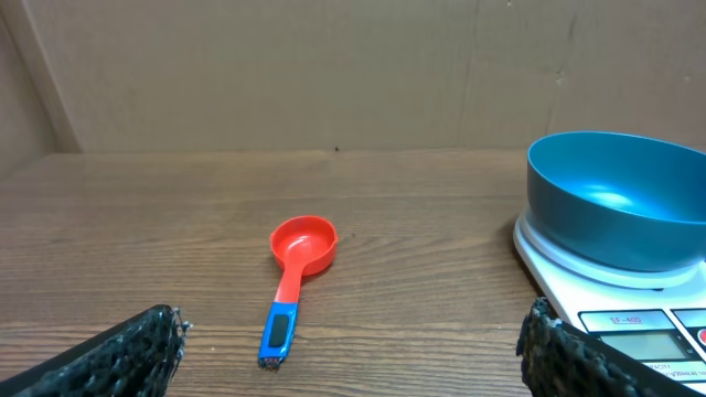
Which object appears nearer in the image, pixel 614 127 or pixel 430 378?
pixel 430 378

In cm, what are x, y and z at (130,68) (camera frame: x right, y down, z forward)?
(-34.7, -20.3, 55.1)

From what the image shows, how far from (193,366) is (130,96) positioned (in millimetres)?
487

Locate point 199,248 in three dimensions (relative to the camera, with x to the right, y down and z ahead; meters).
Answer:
(-0.168, 0.053, 0.387)

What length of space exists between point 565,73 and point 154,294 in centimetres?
62.6

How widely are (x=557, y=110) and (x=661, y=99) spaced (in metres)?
0.163

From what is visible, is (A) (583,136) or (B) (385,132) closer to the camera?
(A) (583,136)

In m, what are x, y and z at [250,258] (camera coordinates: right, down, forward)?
(-0.107, 0.061, 0.370)

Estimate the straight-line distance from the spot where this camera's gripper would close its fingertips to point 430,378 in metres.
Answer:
0.193

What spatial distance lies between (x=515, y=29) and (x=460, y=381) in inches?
19.30

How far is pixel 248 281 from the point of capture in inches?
13.44

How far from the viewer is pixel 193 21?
1.696 ft

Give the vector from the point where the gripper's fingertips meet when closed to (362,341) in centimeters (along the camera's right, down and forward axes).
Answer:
(0.7, 7.8, 18.7)

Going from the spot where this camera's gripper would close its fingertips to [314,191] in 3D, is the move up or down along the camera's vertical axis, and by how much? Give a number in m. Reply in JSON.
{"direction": "up", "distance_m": 0.045}

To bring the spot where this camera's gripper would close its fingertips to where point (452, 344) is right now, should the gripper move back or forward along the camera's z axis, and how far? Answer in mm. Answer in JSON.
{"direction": "forward", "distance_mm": 183}

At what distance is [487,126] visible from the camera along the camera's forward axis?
1.947 ft

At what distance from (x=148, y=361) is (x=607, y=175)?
17.25 inches

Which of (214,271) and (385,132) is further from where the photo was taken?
(385,132)

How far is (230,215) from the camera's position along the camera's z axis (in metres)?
0.442

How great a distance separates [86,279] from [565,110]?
2.254 ft

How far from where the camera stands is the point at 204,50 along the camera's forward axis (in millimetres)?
537

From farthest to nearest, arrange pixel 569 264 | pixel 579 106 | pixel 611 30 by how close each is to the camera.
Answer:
pixel 579 106
pixel 611 30
pixel 569 264

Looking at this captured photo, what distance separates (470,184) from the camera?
49.7 centimetres

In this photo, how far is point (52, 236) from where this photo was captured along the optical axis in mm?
410

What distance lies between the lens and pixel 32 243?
40.1 cm

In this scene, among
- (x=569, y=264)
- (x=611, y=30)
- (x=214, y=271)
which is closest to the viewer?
(x=569, y=264)

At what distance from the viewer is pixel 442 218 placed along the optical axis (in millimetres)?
426
